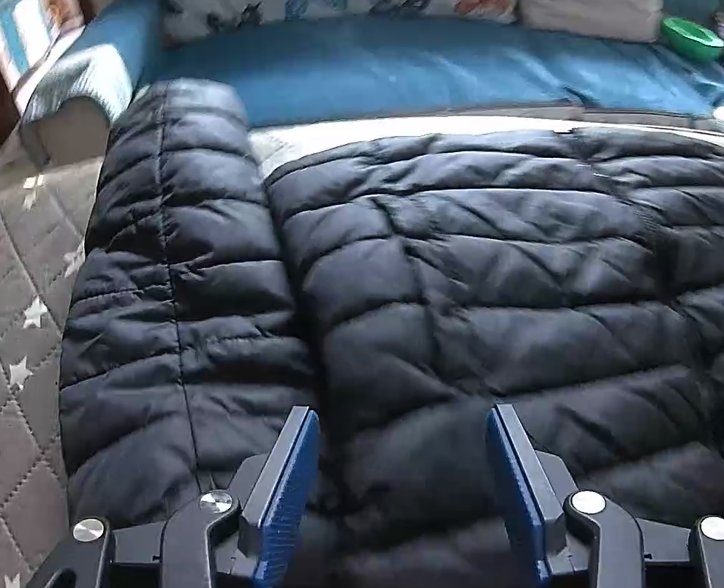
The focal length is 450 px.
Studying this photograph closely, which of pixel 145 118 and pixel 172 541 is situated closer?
pixel 172 541

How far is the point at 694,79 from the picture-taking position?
46.91 inches

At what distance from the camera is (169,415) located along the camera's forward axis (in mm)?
173

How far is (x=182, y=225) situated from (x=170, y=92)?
15.9 centimetres

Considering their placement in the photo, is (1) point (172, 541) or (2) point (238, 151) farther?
(2) point (238, 151)

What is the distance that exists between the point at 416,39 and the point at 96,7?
1428 millimetres

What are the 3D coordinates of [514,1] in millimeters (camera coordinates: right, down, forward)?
(540, -1088, 1339)

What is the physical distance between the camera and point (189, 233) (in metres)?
0.235

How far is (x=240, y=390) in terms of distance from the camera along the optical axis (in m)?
0.189

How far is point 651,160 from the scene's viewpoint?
30.4 cm

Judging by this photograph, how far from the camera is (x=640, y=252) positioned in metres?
0.245

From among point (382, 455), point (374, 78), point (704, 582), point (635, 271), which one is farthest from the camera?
point (374, 78)

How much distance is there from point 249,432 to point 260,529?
0.104 meters

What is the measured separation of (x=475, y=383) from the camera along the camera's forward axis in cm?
18.8

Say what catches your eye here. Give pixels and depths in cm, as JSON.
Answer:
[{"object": "green bowl", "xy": [694, 36], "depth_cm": 128.7}, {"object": "blue bench", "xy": [401, 61], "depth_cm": 117.3}, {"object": "large black quilted puffer jacket", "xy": [584, 288], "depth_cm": 22.7}]

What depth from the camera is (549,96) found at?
1051 mm

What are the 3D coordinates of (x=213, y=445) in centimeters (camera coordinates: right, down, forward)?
(-5.9, 5.9, 16.4)

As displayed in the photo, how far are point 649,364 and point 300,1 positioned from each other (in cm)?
160.9
